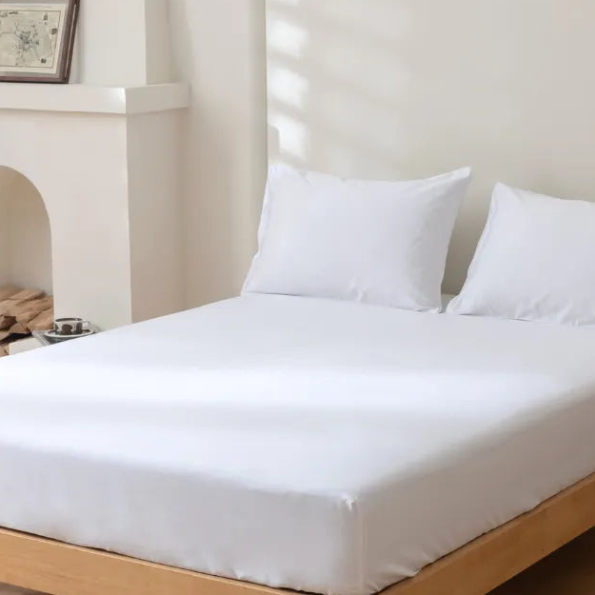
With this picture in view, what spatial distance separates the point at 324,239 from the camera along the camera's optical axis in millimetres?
4696

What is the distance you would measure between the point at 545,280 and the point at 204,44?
1.75 metres

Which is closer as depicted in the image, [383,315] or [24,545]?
[24,545]

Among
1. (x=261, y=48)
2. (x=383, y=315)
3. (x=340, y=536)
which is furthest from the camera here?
(x=261, y=48)

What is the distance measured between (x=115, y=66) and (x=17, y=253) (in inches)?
40.5

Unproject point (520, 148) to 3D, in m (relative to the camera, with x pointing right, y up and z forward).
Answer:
(0.72, 0.48, 4.77)

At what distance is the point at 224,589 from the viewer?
9.92 ft

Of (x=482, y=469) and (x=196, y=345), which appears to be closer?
(x=482, y=469)

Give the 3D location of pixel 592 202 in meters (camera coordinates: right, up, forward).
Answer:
(0.91, 0.29, 4.55)

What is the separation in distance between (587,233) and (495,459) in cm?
123

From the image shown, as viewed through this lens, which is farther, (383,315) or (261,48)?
(261,48)

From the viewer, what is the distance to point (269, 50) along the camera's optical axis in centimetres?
523

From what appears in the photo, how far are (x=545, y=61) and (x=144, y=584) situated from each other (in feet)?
7.64

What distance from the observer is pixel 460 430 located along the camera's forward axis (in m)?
3.26

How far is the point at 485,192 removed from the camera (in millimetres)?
4865

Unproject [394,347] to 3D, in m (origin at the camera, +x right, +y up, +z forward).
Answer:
(0.27, -0.14, 4.07)

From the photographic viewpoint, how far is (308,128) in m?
5.18

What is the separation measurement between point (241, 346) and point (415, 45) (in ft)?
4.51

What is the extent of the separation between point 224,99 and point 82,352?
1554 millimetres

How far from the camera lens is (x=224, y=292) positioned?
5464 millimetres

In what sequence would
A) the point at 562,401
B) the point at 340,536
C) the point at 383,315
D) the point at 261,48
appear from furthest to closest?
the point at 261,48
the point at 383,315
the point at 562,401
the point at 340,536

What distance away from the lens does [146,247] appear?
17.5 ft

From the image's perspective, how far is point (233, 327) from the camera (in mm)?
4364
